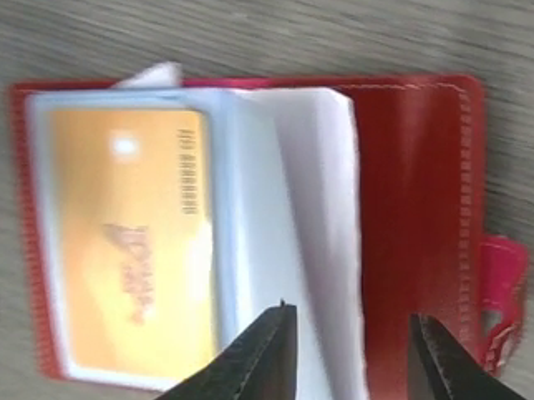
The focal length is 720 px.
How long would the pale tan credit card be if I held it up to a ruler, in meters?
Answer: Approximately 0.085 meters
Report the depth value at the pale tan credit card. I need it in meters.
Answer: Approximately 0.219 meters
